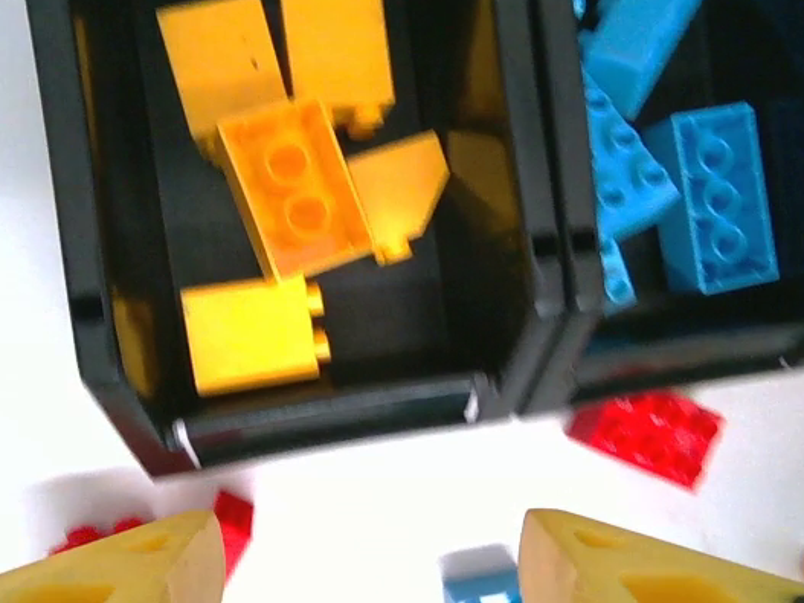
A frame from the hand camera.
1. If a finger tracing straight across the picture must touch the blue lego at <717, 234> before the yellow lego at <337, 51>, does it start from the right or left?
right
2. Would pushing the yellow lego at <337, 51> toward the red lego at <656, 432> send it rightward in this image?
yes
3. If the camera turned away from the red lego at <656, 432> by mistake, from which edge of the view would the red lego at <656, 432> leave, left or right?
right
4. Would a person facing the camera see the blue lego at <717, 234> to the right of the plain yellow plastic brick at <287, 174>?
no
